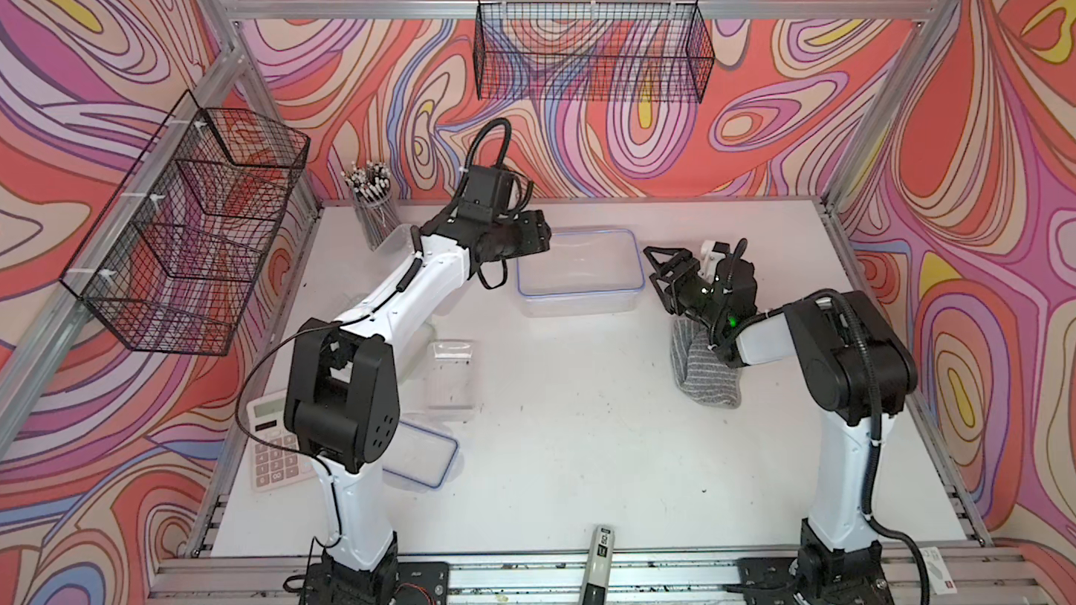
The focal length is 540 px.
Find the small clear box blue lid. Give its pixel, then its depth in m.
(448, 387), 0.949 m
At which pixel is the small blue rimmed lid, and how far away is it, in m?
(420, 455), 0.872 m
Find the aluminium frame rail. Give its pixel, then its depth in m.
(235, 7), 0.893 m
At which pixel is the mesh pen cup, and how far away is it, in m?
(369, 183), 1.007 m
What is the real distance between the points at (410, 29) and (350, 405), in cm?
71.0
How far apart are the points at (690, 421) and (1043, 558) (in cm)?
48.3
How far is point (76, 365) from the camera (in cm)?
64.7
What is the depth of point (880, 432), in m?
0.58
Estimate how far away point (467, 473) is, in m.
0.85
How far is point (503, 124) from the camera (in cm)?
75.7
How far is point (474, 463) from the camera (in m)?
0.86
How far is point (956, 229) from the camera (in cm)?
88.1
